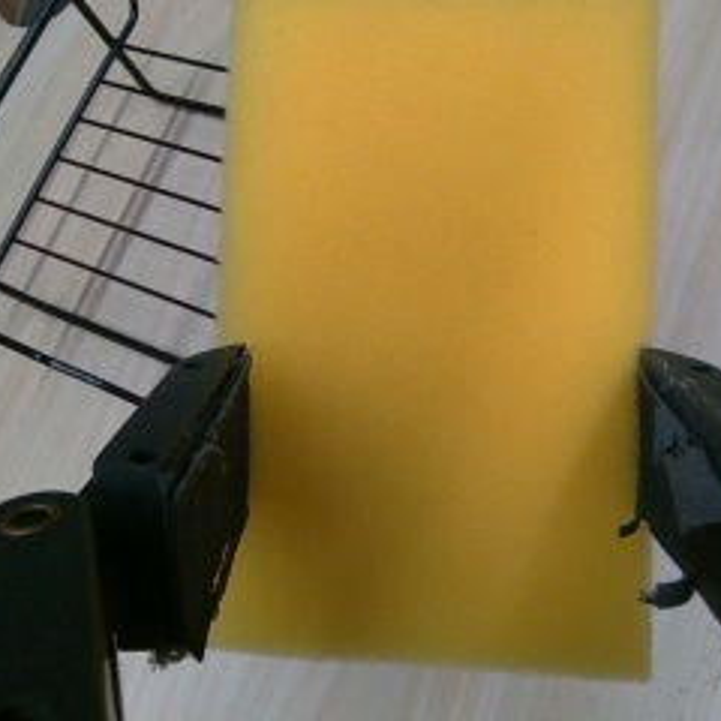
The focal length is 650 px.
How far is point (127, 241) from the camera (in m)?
0.27
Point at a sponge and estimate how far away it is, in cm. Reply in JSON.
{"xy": [437, 301], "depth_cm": 9.7}
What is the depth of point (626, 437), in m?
0.09
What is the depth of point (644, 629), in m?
0.09
